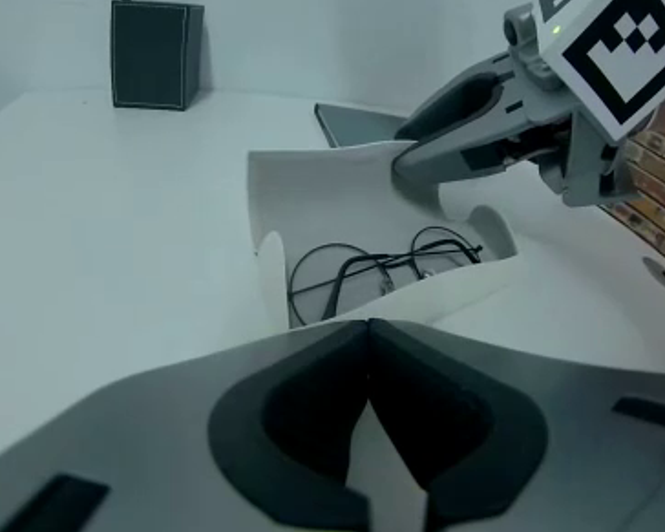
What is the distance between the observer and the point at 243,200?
201mm

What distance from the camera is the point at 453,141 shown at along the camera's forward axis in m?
0.144

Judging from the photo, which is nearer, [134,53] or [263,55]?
[134,53]

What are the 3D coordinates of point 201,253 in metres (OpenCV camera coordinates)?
(-0.077, -0.005, 0.160)

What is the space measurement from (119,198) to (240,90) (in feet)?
0.980

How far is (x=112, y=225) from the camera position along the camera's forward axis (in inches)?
6.12

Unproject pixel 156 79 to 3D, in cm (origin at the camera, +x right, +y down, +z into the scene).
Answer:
(-21.1, -19.7, 24.4)

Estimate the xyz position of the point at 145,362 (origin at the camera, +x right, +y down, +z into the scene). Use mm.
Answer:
(-81, 45, 113)

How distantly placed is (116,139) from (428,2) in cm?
54.5

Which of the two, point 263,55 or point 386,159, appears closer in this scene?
point 386,159

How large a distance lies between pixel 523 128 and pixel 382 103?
0.437m

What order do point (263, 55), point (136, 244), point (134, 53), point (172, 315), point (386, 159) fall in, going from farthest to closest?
1. point (263, 55)
2. point (134, 53)
3. point (386, 159)
4. point (136, 244)
5. point (172, 315)

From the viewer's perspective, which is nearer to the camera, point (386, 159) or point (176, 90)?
point (386, 159)

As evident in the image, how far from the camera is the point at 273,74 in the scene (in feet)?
1.196

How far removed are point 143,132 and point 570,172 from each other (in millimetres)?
368

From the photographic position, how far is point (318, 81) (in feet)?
1.303

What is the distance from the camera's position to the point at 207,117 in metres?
0.285

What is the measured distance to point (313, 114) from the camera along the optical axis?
1.178 feet

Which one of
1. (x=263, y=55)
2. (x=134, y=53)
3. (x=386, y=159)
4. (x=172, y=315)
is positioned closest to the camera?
(x=172, y=315)

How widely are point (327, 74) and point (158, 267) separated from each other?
1.368ft

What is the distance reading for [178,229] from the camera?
167 mm

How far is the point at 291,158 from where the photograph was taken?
168 millimetres

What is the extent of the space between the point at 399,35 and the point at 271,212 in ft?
1.479
